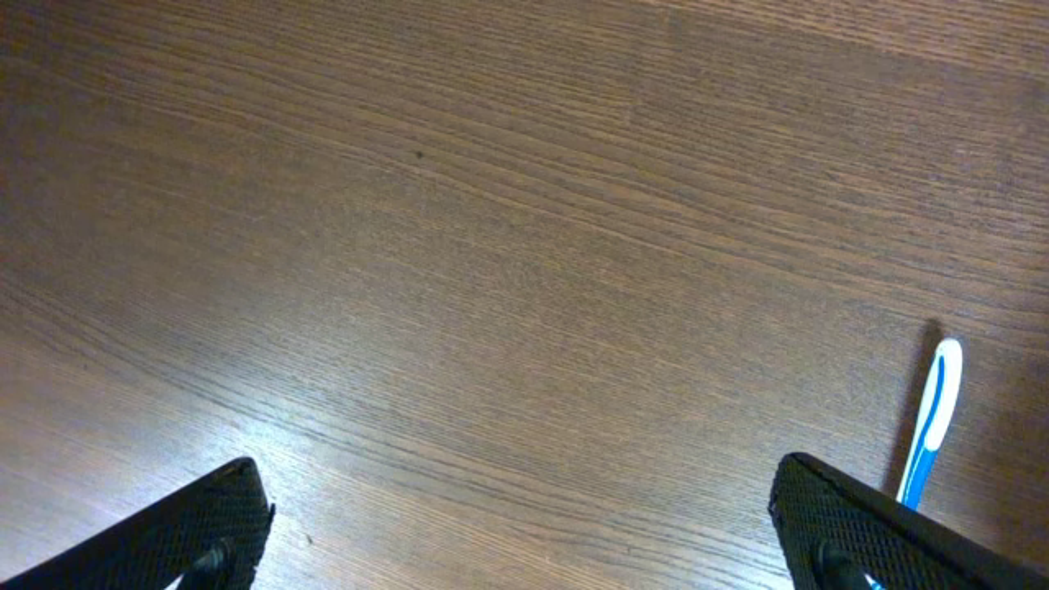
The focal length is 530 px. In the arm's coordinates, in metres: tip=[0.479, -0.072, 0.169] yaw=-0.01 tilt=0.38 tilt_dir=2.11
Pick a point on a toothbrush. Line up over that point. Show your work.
Toothbrush: pixel (944, 374)
Going straight down, the gripper lands at: (597, 318)
Error right in the picture ≈ 0.153 m
Error up in the picture ≈ -0.016 m
Picture right, in the arm's axes = (cos(yaw), sin(yaw)) = (cos(-0.01), sin(-0.01)) = (1.000, -0.010)
Picture up, in the arm's axes = (-sin(yaw), cos(yaw)) = (0.010, 1.000)
Move = error right × picture right + error up × picture up = 0.153 × (1.000, -0.010) + (-0.016) × (0.010, 1.000) = (0.153, -0.018) m
Target = tip + move = (0.479, -0.072) + (0.153, -0.018) = (0.632, -0.090) m
Distance to move = √(0.153² + (-0.018)²) = 0.154 m
Lined up already (within 0.02 m)? 0.154 ≥ 0.02, so no
